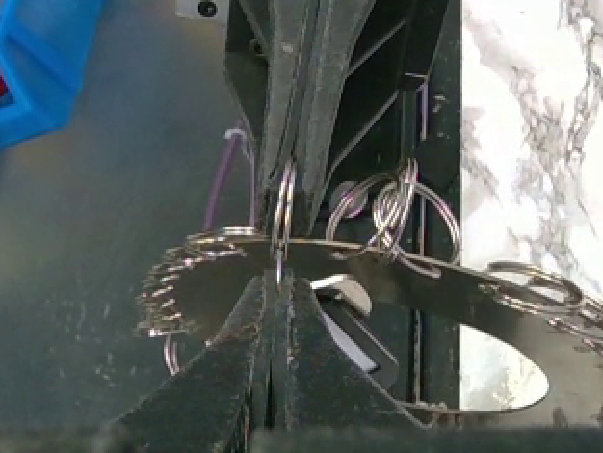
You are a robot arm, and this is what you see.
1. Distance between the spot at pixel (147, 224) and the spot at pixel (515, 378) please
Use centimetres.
33.6 centimetres.
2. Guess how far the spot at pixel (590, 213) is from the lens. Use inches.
17.7 inches.
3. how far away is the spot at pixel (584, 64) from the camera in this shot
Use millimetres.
499 millimetres.
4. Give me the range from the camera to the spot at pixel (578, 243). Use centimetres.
44.5 centimetres.
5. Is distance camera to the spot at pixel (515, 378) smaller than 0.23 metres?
Nope.
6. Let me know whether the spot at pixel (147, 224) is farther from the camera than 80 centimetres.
Nope.
